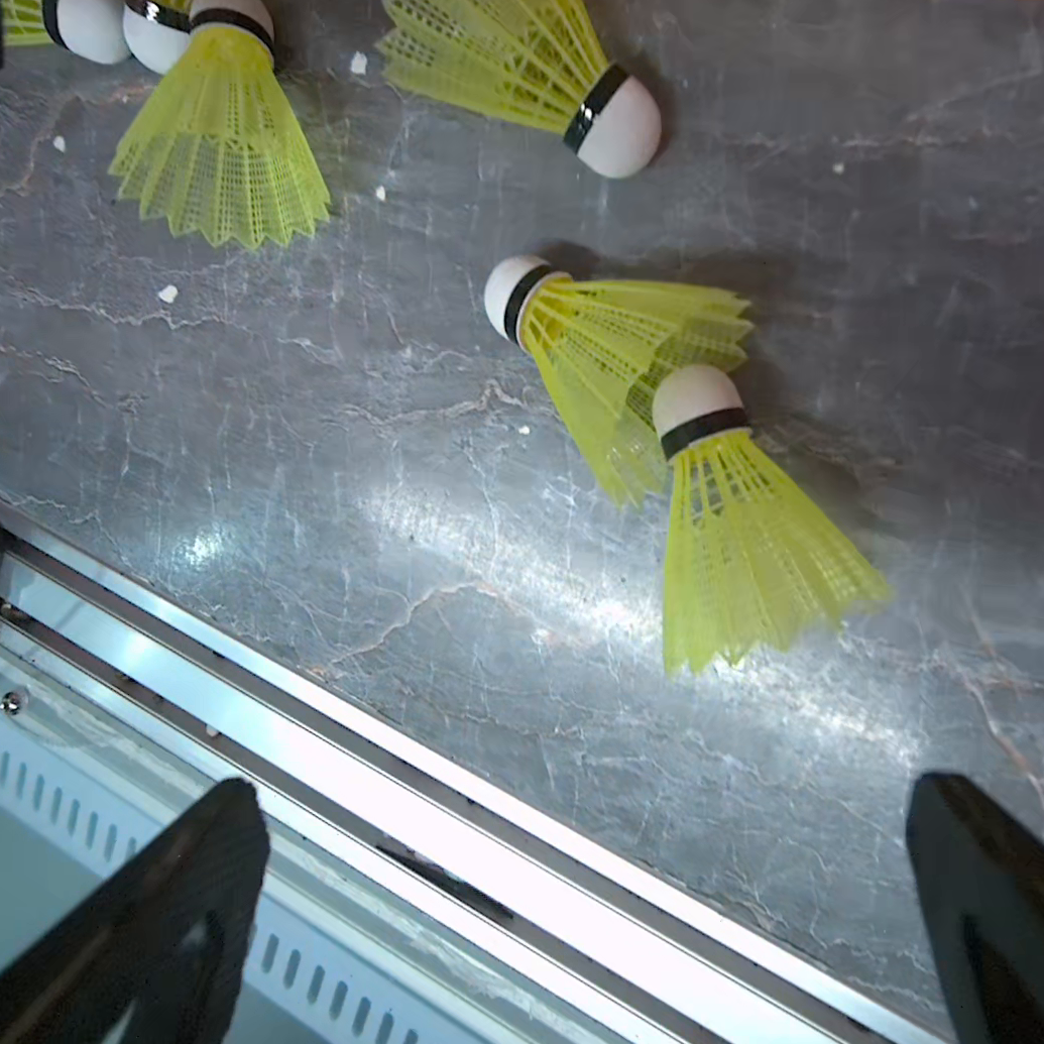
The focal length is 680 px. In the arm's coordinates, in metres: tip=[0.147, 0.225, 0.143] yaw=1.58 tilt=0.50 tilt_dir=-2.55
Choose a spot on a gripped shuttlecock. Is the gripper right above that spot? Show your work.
Gripped shuttlecock: pixel (491, 45)
Going straight down, the gripper lands at: (704, 577)
Offset right in the picture ≈ -0.055 m
Offset up in the picture ≈ 0.146 m
Picture right, in the arm's axes = (cos(yaw), sin(yaw)) = (cos(1.58), sin(1.58)) = (-0.009, 1.000)
Picture up, in the arm's axes = (-sin(yaw), cos(yaw)) = (-1.000, -0.009)
Move = offset right · picture right + offset up · picture up = -0.055 · (-0.009, 1.000) + 0.146 · (-1.000, -0.009) = (-0.146, -0.056) m
Goal = tip + move = (0.147, 0.225) + (-0.146, -0.056) = (0.001, 0.169) m
Distance to move = √((-0.146)² + (-0.056)²) = 0.156 m
Lined up (within 0.02 m)? 0.156 ≥ 0.02, so no
